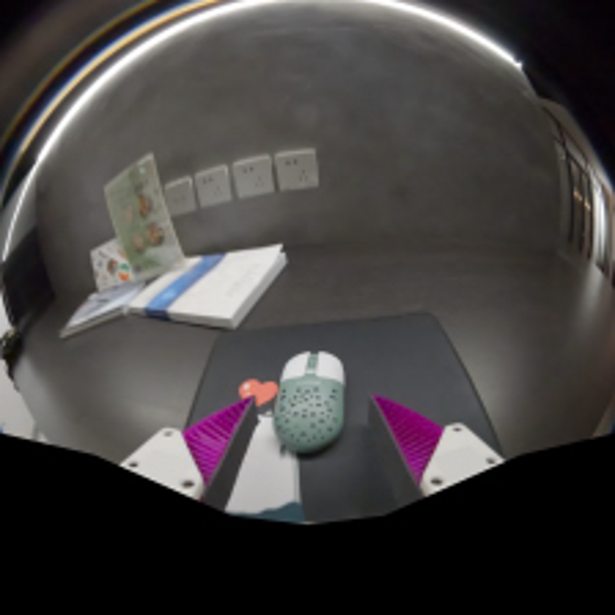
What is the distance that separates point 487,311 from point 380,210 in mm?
341

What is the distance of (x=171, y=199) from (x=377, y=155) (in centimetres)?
51.4

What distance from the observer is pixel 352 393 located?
0.725 feet

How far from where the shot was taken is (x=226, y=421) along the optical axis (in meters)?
0.120

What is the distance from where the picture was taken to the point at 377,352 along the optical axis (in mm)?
264

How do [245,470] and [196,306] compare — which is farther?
[196,306]

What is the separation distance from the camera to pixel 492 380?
19.5 centimetres

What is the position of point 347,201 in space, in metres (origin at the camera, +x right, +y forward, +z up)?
(0.090, 0.511, 0.241)

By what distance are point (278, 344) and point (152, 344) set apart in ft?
0.700

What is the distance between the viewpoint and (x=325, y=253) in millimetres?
522

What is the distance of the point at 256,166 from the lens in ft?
1.527

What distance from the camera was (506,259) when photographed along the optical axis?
1.434 feet

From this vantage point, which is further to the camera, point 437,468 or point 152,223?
point 152,223

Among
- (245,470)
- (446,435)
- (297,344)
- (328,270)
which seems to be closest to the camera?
(446,435)

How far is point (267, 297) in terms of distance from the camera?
39.5 centimetres

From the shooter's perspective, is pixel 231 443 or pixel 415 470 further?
pixel 231 443

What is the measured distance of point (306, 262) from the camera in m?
0.499

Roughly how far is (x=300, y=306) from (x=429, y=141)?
19.27 inches

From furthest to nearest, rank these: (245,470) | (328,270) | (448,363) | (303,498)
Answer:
(328,270), (448,363), (245,470), (303,498)

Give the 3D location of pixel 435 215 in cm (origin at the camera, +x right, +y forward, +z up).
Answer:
(31.8, 50.9, 22.8)

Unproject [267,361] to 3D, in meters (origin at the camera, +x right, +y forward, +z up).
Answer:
(-0.047, 0.272, -0.063)

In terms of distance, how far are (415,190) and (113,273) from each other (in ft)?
2.942

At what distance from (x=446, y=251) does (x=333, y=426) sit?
1.608 feet
